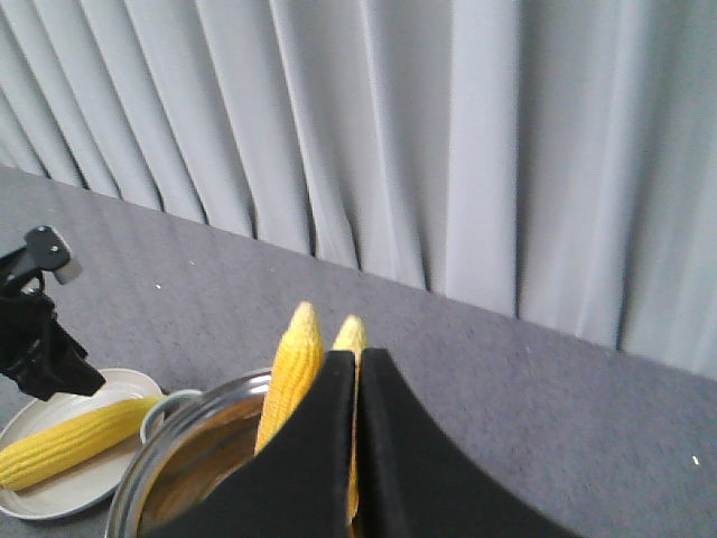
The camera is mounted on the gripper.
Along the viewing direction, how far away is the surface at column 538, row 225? 26.2 inches
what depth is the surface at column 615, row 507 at 20.7 inches
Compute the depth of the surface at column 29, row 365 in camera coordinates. 19.7 inches
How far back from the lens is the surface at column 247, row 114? 31.6 inches
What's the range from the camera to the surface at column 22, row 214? 46.2 inches
